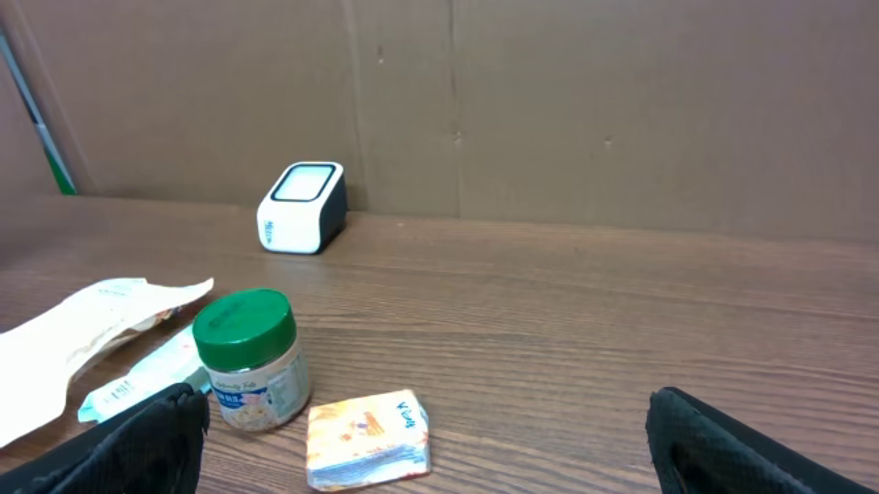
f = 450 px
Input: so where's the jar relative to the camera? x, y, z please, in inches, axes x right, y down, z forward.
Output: (-4.7, 2.5, 11.3)
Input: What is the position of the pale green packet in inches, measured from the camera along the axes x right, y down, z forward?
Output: (-8.4, 3.9, 14.0)
